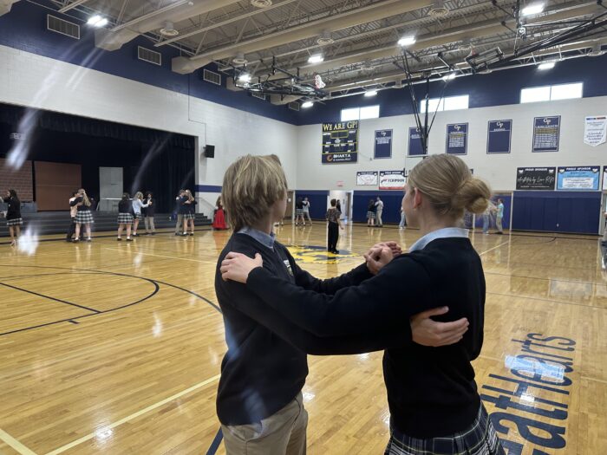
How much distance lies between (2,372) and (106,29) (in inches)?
560

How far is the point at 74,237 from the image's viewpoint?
39.0 ft

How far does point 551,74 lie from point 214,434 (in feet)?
69.3

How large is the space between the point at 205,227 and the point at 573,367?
16.2m

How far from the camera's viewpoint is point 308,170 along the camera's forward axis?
82.6 feet

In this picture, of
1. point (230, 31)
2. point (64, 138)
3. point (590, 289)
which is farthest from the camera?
point (64, 138)

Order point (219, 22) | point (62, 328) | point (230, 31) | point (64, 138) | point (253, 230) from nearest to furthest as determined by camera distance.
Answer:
point (253, 230), point (62, 328), point (219, 22), point (230, 31), point (64, 138)

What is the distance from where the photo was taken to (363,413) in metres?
2.67

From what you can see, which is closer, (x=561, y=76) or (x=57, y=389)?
(x=57, y=389)

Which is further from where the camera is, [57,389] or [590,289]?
[590,289]

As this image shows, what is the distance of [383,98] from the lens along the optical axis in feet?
73.5

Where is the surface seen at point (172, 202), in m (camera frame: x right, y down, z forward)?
(-6.50, -1.25, 19.86)

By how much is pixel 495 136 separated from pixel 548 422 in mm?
19257

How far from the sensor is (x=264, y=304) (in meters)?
0.99

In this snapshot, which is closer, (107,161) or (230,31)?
(230,31)

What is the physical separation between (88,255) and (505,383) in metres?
9.02

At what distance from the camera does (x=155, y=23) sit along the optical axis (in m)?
12.9

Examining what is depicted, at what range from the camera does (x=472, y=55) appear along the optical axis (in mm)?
15289

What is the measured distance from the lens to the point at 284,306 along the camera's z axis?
0.92 metres

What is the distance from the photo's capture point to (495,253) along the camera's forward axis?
11031mm

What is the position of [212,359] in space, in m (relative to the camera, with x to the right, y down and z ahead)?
(-0.80, 1.16, 3.50)

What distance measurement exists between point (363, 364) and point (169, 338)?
193 cm

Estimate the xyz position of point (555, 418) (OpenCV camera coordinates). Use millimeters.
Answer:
(1668, 1263, 2641)
